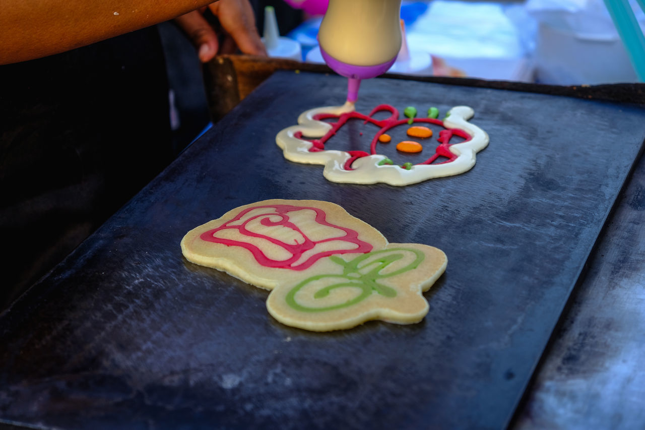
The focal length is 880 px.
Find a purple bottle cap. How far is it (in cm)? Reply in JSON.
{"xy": [355, 72], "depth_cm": 65.6}
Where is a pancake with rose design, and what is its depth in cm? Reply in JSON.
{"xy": [318, 263], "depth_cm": 58.7}
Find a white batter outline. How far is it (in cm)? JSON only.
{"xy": [370, 162], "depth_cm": 69.7}
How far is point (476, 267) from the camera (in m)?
0.58
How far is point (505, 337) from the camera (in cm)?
52.7
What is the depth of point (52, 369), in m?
0.52
